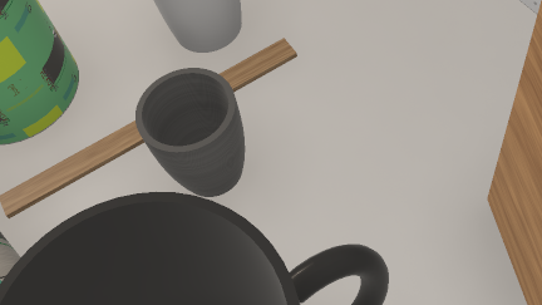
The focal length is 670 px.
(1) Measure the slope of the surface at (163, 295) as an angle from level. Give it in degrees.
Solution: 88
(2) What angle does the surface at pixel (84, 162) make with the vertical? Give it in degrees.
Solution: 89
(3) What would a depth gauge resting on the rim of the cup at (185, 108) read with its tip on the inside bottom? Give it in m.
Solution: 0.049
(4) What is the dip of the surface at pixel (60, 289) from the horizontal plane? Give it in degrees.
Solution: 89
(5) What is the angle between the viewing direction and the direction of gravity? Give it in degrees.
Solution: 33
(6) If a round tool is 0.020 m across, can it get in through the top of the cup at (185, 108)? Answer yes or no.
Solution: yes
